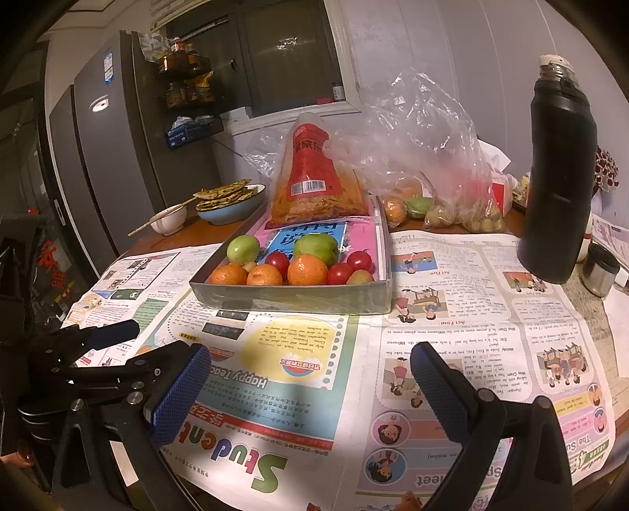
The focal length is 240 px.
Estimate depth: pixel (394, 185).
352 mm
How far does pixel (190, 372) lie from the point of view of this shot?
80 mm
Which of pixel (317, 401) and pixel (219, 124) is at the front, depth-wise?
pixel (317, 401)
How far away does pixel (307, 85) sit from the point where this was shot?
1091 mm
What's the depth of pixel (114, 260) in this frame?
1073 mm
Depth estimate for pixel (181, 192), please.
1026 mm
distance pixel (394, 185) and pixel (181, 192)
1070 mm
